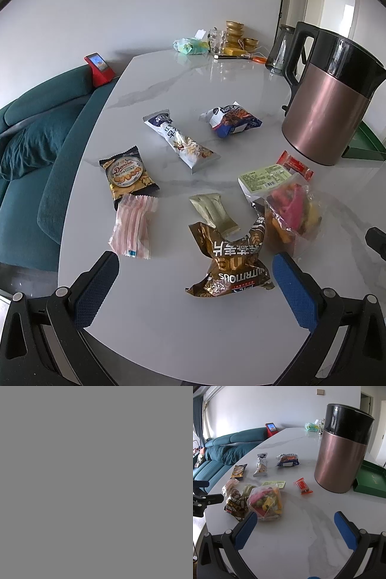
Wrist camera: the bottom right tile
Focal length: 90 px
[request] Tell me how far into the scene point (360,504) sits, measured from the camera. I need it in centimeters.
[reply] Roughly 21.6 cm.
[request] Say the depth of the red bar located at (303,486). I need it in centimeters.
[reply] Roughly 25.9 cm.
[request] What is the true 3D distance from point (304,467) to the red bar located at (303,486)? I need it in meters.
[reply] Roughly 0.113 m.
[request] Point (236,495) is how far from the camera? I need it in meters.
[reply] Roughly 0.212 m.
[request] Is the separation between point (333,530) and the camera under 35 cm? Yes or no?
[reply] Yes.
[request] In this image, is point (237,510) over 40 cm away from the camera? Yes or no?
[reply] No.
